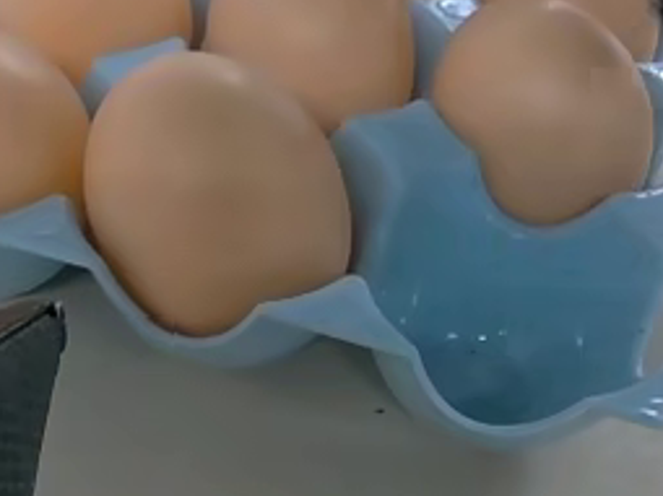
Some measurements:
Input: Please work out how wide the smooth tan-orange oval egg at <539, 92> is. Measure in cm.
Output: 2.8 centimetres
